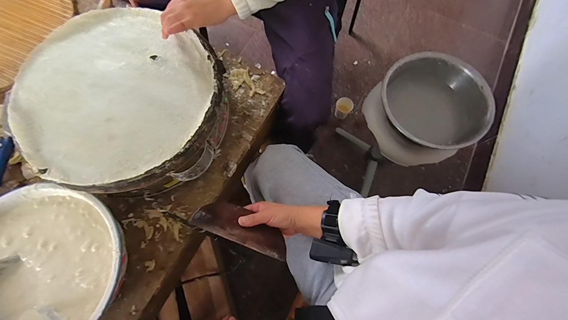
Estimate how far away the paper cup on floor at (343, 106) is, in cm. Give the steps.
Endpoints: (342, 97), (342, 119)
Actual size ≈ 9.8 cm
Size in pixels = 119 - 97 = 22 px
Focal length ≈ 260 px
Depth = focal length × actual size / size in pixels = 260 × 9.8 / 22 = 115.8 cm
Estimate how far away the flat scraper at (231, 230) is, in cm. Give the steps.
Endpoints: (191, 216), (285, 254)
Actual size ≈ 18.4 cm
Size in pixels = √((285 - 191)² + (254 - 216)²) = 101 px
Depth = focal length × actual size / size in pixels = 260 × 18.4 / 101 = 47.4 cm
